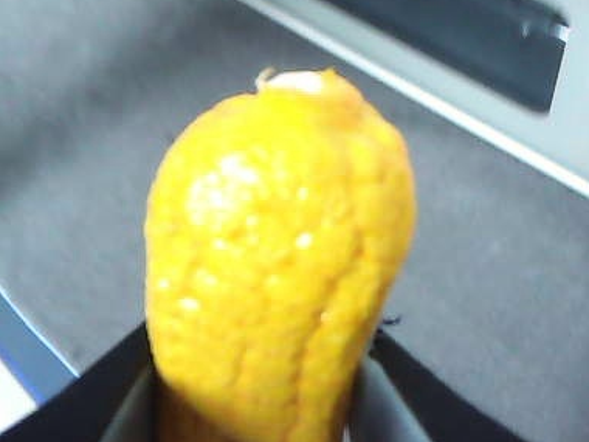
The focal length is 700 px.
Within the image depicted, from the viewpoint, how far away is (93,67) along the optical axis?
20.58 inches

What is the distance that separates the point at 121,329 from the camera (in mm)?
436

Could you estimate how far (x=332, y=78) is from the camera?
10.1 centimetres

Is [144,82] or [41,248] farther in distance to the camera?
[144,82]

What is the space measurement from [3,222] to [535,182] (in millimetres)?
353

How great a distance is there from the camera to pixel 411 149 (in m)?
0.447

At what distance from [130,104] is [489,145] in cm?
25.1

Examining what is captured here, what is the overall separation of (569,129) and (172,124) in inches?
10.30

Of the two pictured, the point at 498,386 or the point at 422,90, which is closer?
the point at 498,386

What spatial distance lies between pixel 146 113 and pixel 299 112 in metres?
0.422

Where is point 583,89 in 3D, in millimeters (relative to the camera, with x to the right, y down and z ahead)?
(129, -59, 320)

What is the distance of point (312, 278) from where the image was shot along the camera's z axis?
91 millimetres

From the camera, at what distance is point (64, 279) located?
45.7 centimetres

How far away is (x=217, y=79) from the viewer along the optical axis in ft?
1.628

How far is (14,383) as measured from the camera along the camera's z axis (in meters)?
0.437

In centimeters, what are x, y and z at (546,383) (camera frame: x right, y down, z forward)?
(13.3, 8.6, 38.2)

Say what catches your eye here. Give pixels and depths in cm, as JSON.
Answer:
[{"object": "yellow corn", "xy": [278, 248], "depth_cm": 8.9}, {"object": "oven", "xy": [479, 0], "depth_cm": 32.1}]

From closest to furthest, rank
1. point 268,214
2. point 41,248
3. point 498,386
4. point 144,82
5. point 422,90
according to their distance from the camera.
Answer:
point 268,214, point 498,386, point 422,90, point 41,248, point 144,82
